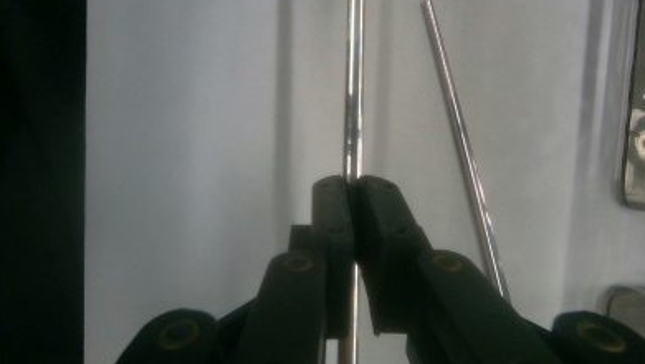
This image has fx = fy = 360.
Query: What depth does the camera see the spot at pixel (564,273) at? Tell me briefly.
Result: Approximately 18 centimeters.
Query: Along the viewing direction, how far away is the spot at pixel (523,293)? Tell me briefly.
Result: It's 17 centimeters away.
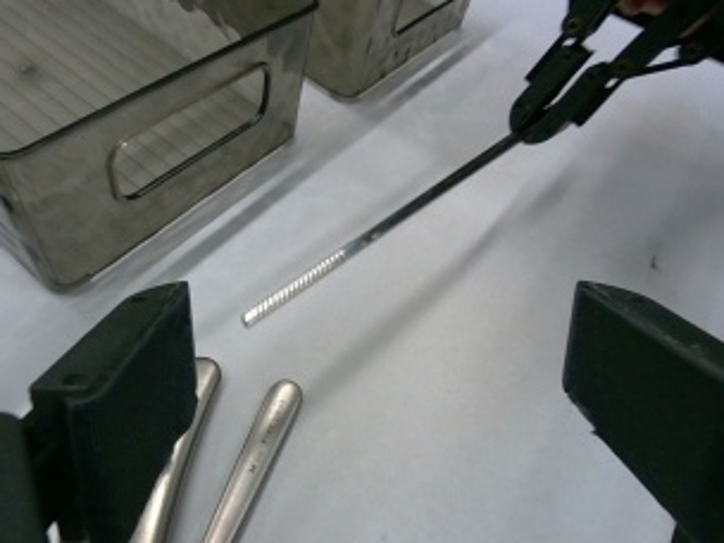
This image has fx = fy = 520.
Query: What depth does the camera see the spot at pixel (220,15) at? Tell me briefly.
Result: Approximately 27 centimeters.
Query: Along the viewing direction, how far away is the rod at pixel (370,232)? Tell me briefly.
Result: It's 25 centimeters away.
